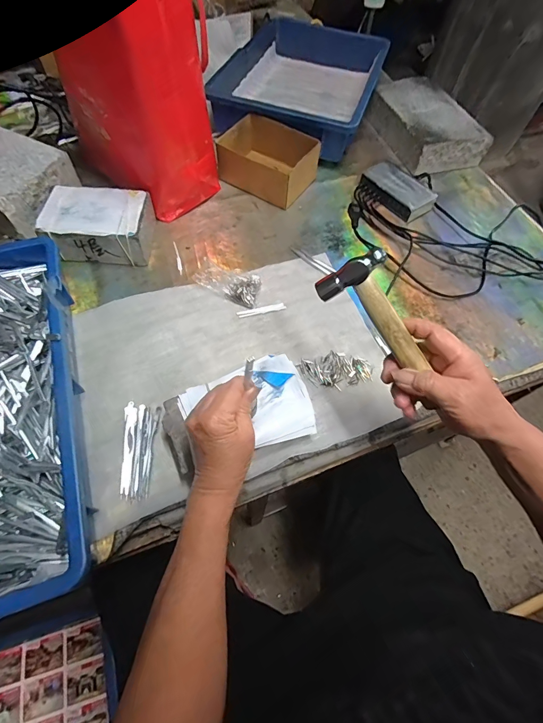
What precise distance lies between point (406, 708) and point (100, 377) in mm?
428

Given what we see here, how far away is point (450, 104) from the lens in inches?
27.81

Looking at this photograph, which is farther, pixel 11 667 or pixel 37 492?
pixel 11 667

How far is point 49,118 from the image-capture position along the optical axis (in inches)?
27.85

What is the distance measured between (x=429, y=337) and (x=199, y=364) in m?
0.294

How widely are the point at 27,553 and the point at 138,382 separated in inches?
8.14

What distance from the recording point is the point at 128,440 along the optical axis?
42.3 centimetres

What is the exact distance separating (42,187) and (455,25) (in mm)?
1447

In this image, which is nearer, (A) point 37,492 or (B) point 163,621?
(B) point 163,621

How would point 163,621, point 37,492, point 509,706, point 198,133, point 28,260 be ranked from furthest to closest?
point 198,133 > point 28,260 > point 37,492 > point 163,621 > point 509,706

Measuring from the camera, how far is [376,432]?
0.442 meters

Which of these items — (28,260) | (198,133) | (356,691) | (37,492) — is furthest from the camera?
(198,133)

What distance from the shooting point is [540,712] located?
0.595 feet

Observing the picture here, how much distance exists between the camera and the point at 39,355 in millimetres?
407

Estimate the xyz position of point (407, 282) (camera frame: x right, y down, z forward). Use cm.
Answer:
(21.4, -12.4, 56.1)

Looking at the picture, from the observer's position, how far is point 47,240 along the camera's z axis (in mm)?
468

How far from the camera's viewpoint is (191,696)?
9.60 inches

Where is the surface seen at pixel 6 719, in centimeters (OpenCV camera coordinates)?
(-36.7, 49.6, 49.5)

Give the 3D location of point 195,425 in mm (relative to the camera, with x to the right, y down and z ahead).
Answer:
(-67, 57, 318)

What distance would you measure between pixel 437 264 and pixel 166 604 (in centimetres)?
58.0

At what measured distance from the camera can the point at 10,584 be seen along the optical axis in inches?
12.70

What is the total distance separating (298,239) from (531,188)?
4.786 ft

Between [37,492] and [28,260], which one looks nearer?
[37,492]
